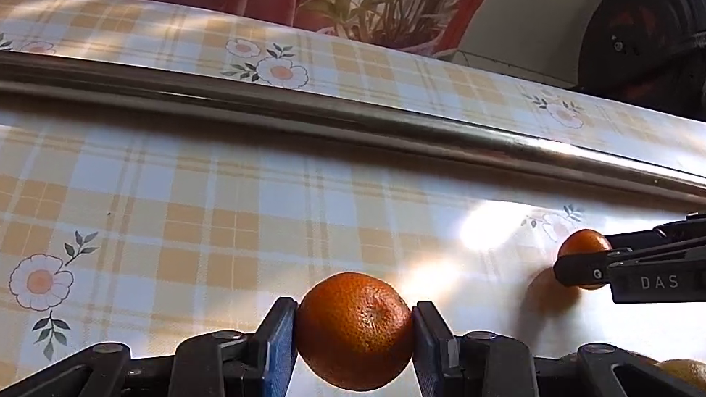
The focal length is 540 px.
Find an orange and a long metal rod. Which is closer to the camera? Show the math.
Orange: at (351, 325), depth ≈ 13.2 cm
Long metal rod: at (440, 145), depth ≈ 35.2 cm
Comparison: 13.2 < 35.2
Closer to the camera: orange
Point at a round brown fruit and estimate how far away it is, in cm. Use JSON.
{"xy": [585, 240], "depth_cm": 30.9}
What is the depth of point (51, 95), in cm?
28.8
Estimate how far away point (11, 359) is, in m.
0.189
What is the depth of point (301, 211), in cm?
30.1
